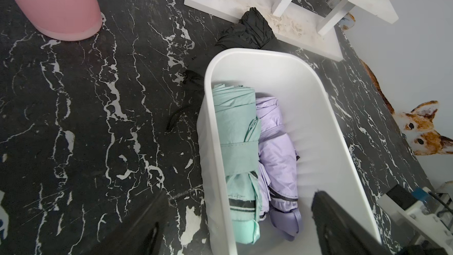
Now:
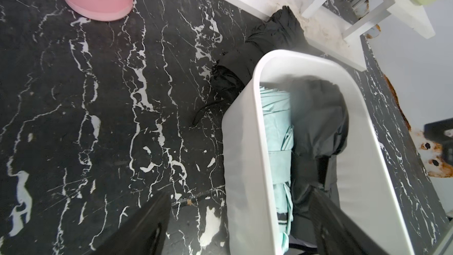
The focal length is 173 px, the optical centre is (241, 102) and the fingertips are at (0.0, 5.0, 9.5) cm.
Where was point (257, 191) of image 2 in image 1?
[217, 181]
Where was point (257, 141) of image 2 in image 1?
[210, 135]
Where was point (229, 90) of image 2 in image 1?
[199, 92]
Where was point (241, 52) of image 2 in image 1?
[209, 55]
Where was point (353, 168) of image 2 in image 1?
[321, 152]
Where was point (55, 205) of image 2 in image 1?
[32, 219]
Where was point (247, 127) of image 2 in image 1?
[206, 123]
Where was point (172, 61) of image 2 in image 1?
[144, 72]
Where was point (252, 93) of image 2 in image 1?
[205, 90]
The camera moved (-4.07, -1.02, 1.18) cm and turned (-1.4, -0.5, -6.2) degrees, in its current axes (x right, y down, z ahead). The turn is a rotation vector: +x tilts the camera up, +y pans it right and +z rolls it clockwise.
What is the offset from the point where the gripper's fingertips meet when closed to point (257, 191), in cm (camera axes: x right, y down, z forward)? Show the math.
Same point in image 1: (217, 181)
Lens distortion: small
Corrected for the turn = (217, 181) rotated by (1.4, 0.5, 6.2) degrees = (211, 173)
Disparity in x = 211 − 257 = -46 px
Pixels from centre = 211 − 241 = -30 px
Depth = (focal length × move right − pixels from centre × move ahead) / disparity = (173 × (-4.07) − (-30) × 1.18) / (-46) = (-704.11 − (-35.4)) / (-46) = -668.71 / (-46) = 14.5 cm
Right of the camera ≈ 1.4 cm
Down from the camera ≈ 7.0 cm
From the fingertips = (right, down, depth) − fingertips = (1.4, 7.0, 14.5) − (0.0, 5.0, 9.5) = (1.4, 2.0, 5.0) cm
Is that point where the fingertips would close? no
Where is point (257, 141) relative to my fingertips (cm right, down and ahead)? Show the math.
Same point in image 1: (210, 135)
Lens distortion: small
Corrected for the turn = (210, 135) rotated by (1.4, 0.5, 6.2) degrees = (209, 127)
Disparity in x = 209 − 257 = -48 px
Pixels from centre = 209 − 241 = -32 px
Depth = (focal length × move right − pixels from centre × move ahead) / disparity = (173 × (-4.07) − (-32) × 1.18) / (-48) = (-704.11 − (-37.76)) / (-48) = -666.35 / (-48) = 13.9 cm
Right of the camera ≈ 1.3 cm
Down from the camera ≈ 2.9 cm
From the fingertips = (right, down, depth) − fingertips = (1.3, 2.9, 13.9) − (0.0, 5.0, 9.5) = (1.3, -2.1, 4.4) cm
Is that point where the fingertips would close? no
